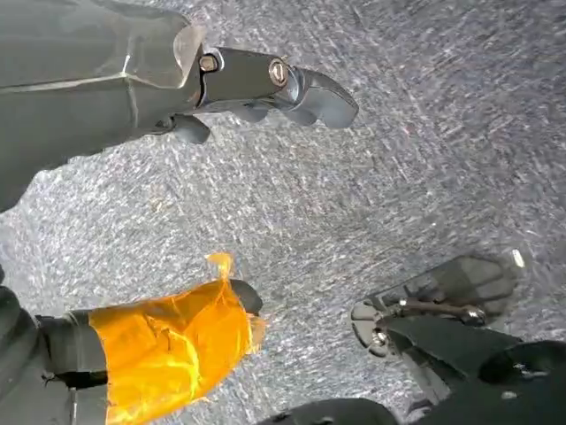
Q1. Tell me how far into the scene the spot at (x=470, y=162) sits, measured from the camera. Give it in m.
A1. 0.54 m

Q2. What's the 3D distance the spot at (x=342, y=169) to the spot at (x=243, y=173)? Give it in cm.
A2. 19 cm

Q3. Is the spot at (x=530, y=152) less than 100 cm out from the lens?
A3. yes

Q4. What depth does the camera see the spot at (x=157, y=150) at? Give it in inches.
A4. 31 in

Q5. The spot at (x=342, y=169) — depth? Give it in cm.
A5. 62 cm

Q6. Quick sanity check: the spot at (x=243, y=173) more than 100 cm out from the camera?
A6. no

